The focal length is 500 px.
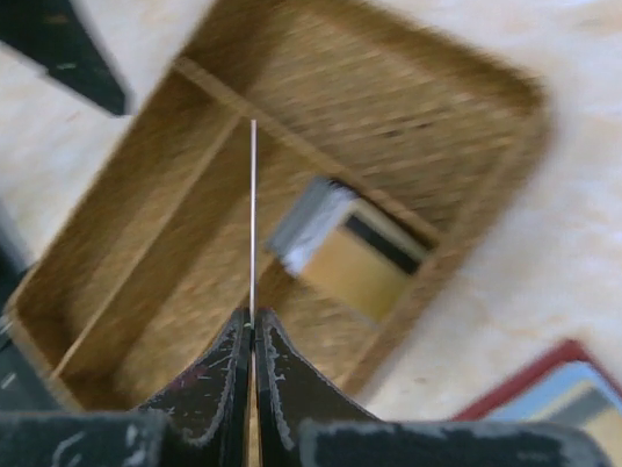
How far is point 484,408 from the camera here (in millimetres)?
308

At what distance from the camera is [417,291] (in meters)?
0.289

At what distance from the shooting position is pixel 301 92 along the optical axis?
40.8cm

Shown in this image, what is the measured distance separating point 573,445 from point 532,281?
0.310 meters

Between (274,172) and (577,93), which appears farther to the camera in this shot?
(274,172)

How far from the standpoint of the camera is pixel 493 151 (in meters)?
0.345

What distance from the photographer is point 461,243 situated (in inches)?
11.98

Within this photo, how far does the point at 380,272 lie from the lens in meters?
0.313

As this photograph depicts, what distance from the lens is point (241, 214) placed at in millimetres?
404

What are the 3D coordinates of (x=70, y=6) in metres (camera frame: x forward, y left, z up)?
(0.199, 0.099, 0.093)

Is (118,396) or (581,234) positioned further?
(118,396)

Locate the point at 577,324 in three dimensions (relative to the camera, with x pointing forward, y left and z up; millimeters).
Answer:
(307, -156, -54)

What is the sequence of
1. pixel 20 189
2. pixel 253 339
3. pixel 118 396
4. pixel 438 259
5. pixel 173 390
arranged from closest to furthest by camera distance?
pixel 173 390 < pixel 253 339 < pixel 438 259 < pixel 118 396 < pixel 20 189

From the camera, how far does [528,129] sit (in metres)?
0.281

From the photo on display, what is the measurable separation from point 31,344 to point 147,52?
0.954 ft

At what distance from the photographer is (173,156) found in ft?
1.433

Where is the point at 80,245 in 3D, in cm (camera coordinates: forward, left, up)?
(41.3, 19.7, -1.0)

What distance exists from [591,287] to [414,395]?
0.407ft

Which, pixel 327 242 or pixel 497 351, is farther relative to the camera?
pixel 497 351

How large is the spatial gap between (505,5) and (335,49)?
0.406 ft

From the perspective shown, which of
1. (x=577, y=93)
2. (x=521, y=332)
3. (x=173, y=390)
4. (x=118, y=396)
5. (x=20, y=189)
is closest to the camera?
(x=173, y=390)

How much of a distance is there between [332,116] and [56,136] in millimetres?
302

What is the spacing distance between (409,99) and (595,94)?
11.7 cm
